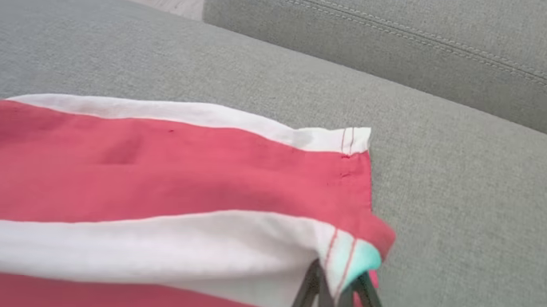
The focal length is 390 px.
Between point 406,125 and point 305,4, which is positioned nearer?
point 406,125

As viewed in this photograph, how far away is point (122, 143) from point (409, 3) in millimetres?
321

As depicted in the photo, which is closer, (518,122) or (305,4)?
(518,122)

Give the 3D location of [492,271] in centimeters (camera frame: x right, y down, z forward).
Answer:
(12.2, 6.4, 19.8)

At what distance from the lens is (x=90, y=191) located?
0.679ft

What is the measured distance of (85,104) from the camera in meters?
0.267

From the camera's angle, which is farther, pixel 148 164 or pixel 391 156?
pixel 391 156

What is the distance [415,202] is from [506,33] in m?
0.261

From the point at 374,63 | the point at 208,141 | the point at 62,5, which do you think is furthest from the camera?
the point at 374,63

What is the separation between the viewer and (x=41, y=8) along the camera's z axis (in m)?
0.365

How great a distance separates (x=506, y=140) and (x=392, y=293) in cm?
15.6

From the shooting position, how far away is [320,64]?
1.052 feet

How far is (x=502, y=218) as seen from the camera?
222mm

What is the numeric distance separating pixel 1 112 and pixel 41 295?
12.4 centimetres

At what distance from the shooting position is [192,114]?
262 millimetres

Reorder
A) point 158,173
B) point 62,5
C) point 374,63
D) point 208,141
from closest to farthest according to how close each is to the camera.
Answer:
point 158,173 → point 208,141 → point 62,5 → point 374,63

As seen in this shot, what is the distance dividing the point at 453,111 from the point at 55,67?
0.933 ft

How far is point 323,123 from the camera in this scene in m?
0.274

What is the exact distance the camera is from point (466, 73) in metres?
0.394

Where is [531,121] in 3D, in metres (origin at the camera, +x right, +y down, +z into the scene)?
(0.260, -0.035, 0.379)

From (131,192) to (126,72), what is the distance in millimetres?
130

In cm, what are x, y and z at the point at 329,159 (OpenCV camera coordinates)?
(3.4, 0.3, 24.2)

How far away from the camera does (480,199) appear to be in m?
0.231
